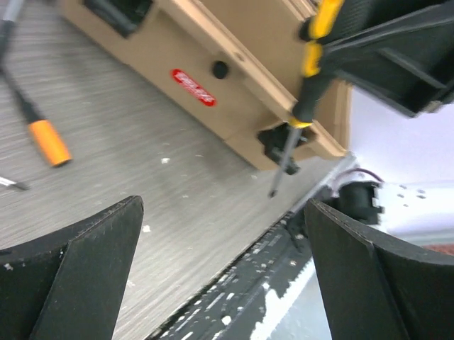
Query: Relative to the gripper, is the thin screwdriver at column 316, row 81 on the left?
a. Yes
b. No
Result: b
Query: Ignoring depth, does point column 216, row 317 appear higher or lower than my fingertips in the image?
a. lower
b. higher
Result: a
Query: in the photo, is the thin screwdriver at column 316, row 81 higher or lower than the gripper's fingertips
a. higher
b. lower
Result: a
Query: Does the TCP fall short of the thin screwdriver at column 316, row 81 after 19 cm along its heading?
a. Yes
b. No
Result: b
